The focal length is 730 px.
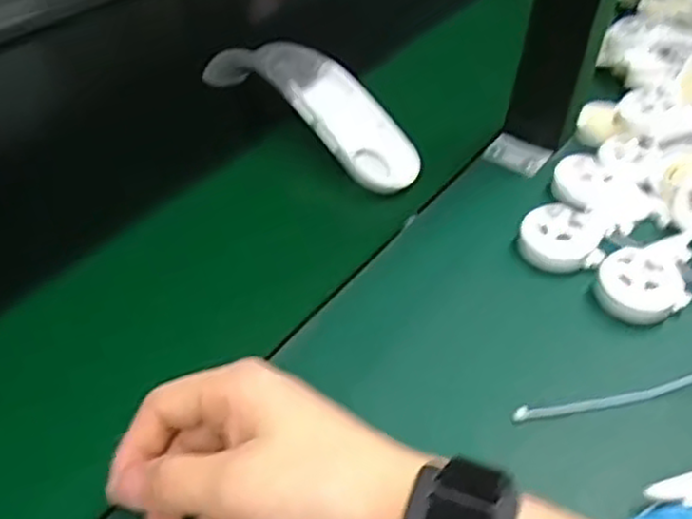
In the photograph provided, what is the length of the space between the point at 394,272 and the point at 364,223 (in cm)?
11.6

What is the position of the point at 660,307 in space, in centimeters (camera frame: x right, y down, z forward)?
(17.3, 2.6, 40.4)

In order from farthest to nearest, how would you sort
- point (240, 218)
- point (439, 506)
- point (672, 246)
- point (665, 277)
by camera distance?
point (240, 218), point (672, 246), point (665, 277), point (439, 506)

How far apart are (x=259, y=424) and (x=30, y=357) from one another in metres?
0.293

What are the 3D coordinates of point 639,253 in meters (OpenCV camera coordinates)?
(0.169, -0.004, 0.423)

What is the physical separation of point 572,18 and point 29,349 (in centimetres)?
41.8

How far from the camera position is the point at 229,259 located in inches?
20.66

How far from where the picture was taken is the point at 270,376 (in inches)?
11.16

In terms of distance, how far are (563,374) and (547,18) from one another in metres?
0.233

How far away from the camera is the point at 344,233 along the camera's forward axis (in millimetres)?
542

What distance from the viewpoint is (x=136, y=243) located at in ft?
1.658

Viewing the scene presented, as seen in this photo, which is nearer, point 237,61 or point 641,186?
point 641,186

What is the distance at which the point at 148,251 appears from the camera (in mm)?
509

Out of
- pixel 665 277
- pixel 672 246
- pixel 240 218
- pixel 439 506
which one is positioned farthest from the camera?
pixel 240 218

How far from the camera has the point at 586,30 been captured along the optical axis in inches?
18.42

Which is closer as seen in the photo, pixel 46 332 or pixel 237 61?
pixel 46 332

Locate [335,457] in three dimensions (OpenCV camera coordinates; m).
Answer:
(-0.004, 0.069, 0.257)

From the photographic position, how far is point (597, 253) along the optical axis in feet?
1.433

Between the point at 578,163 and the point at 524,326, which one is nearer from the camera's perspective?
the point at 524,326

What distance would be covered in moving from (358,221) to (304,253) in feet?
0.155

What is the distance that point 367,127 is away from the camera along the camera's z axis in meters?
0.524

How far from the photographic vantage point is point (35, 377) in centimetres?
49.6
